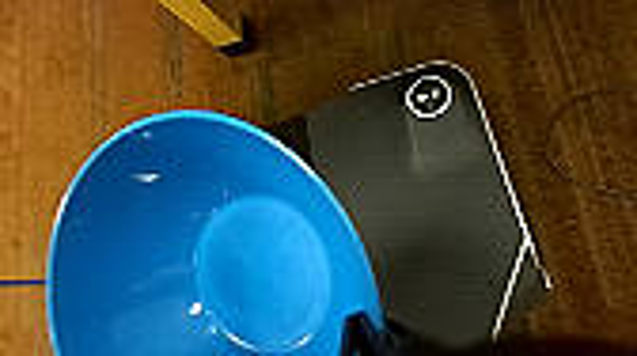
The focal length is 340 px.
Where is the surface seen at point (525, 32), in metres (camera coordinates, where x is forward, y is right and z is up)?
(0.660, 0.400, 0.282)

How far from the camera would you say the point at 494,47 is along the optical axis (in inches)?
26.65

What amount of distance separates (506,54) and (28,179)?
57.28 inches

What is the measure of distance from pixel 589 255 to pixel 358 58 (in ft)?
1.922

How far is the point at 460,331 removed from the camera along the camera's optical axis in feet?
1.179

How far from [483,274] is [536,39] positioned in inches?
20.65

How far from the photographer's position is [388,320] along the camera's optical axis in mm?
345

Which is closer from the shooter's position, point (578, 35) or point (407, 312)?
point (407, 312)

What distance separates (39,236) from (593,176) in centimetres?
148.0

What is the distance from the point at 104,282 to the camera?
18.1 centimetres

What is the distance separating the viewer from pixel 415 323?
0.379 m

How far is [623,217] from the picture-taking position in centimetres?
57.7

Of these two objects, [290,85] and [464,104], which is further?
[290,85]

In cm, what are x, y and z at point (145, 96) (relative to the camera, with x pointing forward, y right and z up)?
(101.0, -50.7, 24.1)

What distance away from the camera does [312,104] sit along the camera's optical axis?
0.808 meters

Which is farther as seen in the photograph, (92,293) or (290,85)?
(290,85)

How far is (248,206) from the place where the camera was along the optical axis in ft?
0.663

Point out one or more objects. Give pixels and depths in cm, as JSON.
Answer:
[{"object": "blue bowl", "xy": [199, 251], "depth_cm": 20.7}]
